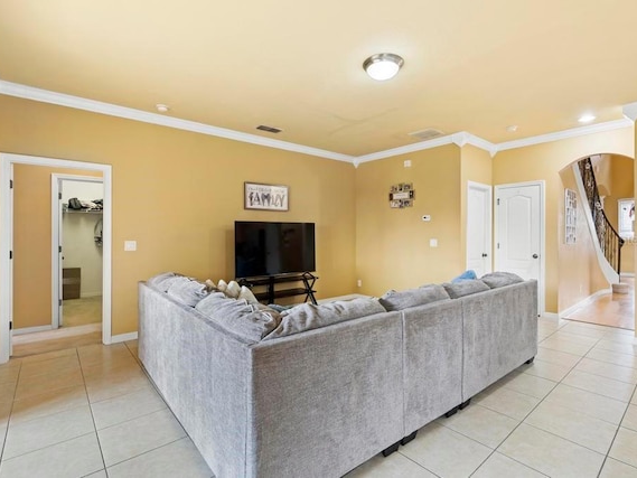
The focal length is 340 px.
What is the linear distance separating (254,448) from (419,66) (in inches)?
118

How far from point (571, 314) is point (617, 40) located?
4126mm

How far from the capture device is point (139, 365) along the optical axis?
10.8ft

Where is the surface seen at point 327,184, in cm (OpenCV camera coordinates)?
(16, -96, 599)

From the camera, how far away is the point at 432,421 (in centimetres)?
227

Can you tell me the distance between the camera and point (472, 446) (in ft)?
6.58

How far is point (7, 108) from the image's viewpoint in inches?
133

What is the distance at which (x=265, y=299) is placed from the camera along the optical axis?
16.4 feet

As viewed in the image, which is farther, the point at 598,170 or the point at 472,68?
the point at 598,170

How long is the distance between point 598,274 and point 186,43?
788 centimetres

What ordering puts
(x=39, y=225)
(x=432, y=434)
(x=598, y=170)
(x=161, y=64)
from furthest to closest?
1. (x=598, y=170)
2. (x=39, y=225)
3. (x=161, y=64)
4. (x=432, y=434)

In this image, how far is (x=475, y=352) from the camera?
97.6 inches

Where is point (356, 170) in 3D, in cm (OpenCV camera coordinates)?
(72, -129, 645)

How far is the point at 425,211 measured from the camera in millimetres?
5299

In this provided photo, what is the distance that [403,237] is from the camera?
561 cm

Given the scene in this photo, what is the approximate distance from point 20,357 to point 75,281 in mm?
3020

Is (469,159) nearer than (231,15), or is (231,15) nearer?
(231,15)

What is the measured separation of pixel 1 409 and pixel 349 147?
499 cm

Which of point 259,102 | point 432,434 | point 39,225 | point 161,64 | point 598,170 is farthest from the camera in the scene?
point 598,170

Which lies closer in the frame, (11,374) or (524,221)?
(11,374)

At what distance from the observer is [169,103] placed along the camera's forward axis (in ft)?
12.4

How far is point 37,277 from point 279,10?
4550 millimetres

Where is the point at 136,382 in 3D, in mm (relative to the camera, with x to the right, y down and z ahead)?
(-1536, 1208, 2933)
